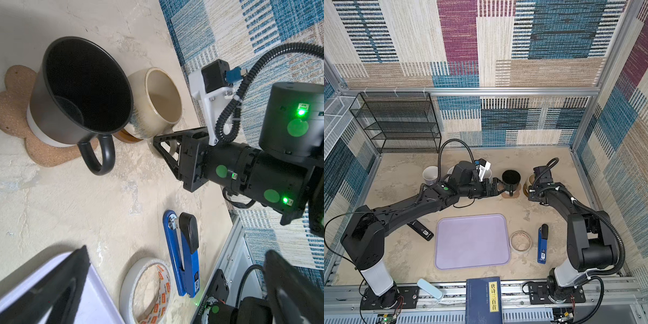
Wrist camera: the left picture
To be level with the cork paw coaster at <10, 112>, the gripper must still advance 14.4 centimeters.
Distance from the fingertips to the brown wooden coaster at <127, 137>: 25.3 centimeters.
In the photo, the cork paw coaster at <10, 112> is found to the left of the gripper.
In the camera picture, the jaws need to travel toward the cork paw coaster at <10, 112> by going up.
